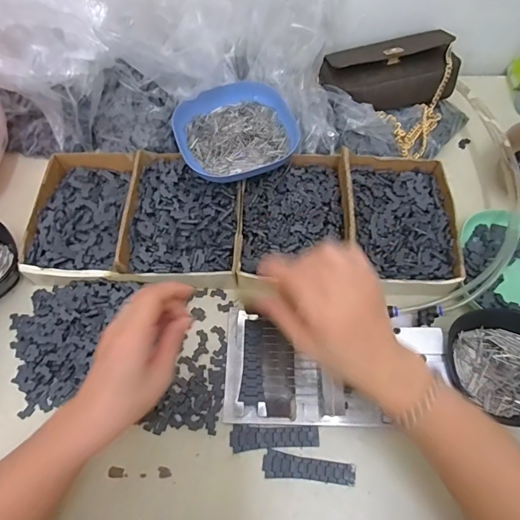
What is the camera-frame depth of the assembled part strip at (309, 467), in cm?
37.6
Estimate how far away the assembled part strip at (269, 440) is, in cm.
38.9
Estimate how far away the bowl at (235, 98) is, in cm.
50.0
